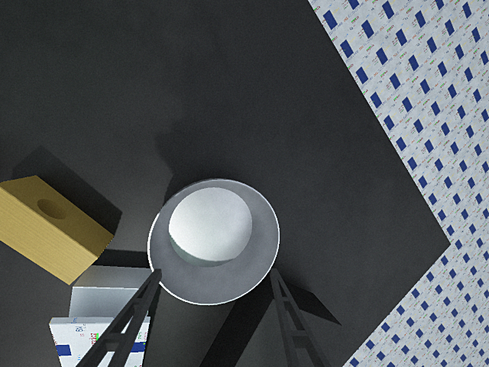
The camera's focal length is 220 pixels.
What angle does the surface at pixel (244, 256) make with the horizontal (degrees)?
58 degrees.

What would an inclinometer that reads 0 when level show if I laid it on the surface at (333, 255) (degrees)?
0 degrees.

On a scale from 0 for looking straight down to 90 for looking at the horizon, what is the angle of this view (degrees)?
18 degrees.

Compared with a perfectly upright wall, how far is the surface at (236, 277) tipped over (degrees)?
18 degrees.

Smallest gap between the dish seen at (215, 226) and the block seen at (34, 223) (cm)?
3.3cm.

